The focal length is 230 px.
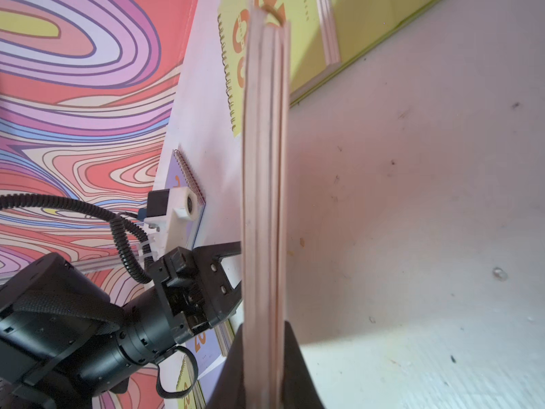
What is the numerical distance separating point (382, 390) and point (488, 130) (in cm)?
16.6

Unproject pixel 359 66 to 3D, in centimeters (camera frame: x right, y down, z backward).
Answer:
(6.1, -9.0, -16.3)

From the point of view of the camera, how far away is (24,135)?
424mm

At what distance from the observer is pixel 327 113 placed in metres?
0.186

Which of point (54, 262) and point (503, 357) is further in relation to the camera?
point (54, 262)

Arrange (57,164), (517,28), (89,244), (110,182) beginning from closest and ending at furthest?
1. (517,28)
2. (57,164)
3. (110,182)
4. (89,244)

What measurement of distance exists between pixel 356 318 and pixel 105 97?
0.534 meters

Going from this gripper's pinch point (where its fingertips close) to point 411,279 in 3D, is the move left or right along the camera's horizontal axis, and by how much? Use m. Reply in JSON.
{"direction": "right", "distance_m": 0.089}

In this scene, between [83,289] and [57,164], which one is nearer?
[83,289]

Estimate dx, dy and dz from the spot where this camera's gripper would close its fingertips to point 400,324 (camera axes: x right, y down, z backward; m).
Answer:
(0.085, 0.023, -0.057)

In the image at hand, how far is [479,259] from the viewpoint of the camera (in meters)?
0.120

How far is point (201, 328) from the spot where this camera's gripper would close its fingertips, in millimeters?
137

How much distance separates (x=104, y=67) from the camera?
1.278 ft

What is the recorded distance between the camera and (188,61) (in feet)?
1.286

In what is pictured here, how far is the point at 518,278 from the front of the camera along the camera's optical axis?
0.361 ft

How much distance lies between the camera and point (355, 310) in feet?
0.578

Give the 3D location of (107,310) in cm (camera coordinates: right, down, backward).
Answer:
(-14.7, 8.8, -19.9)

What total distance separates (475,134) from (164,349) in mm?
269

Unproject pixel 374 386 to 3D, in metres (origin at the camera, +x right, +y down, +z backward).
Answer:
(0.074, 0.123, -0.168)

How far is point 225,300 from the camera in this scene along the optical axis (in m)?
0.215

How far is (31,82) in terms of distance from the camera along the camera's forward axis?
36.6 centimetres

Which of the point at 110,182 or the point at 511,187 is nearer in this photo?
the point at 511,187

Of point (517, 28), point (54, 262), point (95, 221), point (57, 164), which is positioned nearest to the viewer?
point (517, 28)

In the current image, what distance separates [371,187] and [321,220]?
0.051 m

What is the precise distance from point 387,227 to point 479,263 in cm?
4.8

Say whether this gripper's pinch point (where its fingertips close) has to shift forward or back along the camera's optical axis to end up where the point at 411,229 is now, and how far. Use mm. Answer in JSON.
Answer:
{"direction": "forward", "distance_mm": 48}

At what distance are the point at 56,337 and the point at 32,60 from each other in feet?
1.337
